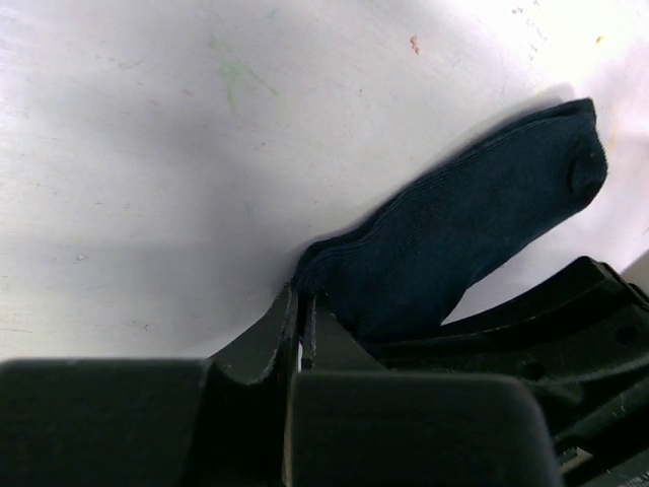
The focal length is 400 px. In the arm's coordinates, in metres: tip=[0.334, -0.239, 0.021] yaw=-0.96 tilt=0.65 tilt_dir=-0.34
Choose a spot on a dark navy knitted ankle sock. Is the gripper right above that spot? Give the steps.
Dark navy knitted ankle sock: pixel (392, 276)
Where the gripper would land: (295, 280)
Gap right in the image ≈ 0.040 m
Gap up in the image ≈ -0.006 m
Image right, in the arm's axes = (cos(yaw), sin(yaw)) = (cos(-0.96), sin(-0.96)) = (0.574, -0.819)
Image up, in the arm's axes = (-sin(yaw), cos(yaw)) = (0.819, 0.574)
Move = gap right * image right + gap up * image up = 0.040 * (0.574, -0.819) + (-0.006) * (0.819, 0.574) = (0.018, -0.036) m
New position = tip + move = (0.334, -0.239) + (0.018, -0.036) = (0.352, -0.275) m
Distance to move = sqrt(0.018^2 + (-0.036)^2) = 0.040 m
Lined up (within 0.02 m)? 0.040 >= 0.02, so no
